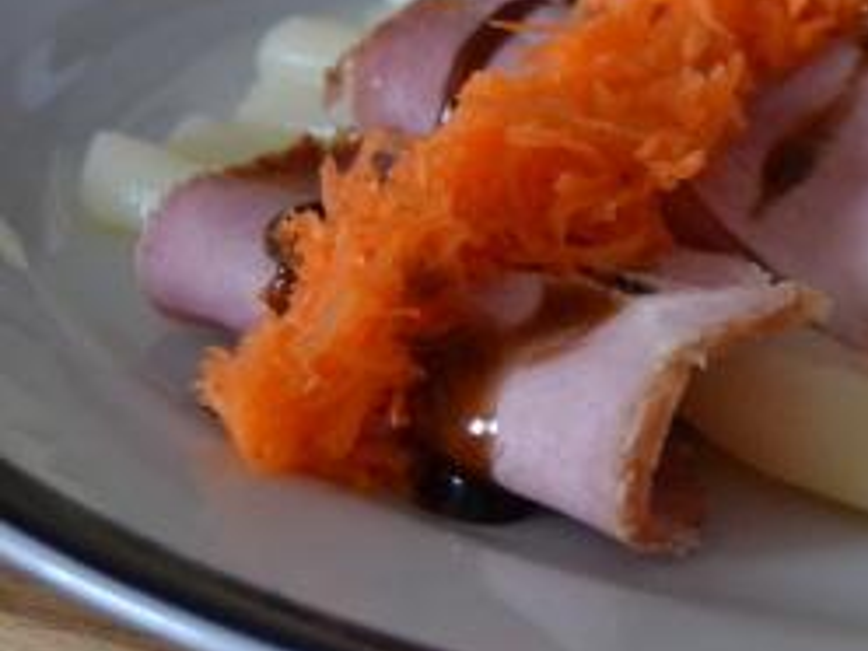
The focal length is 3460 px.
[INFO] depth at the pink ham slice at (537, 379): 413 millimetres
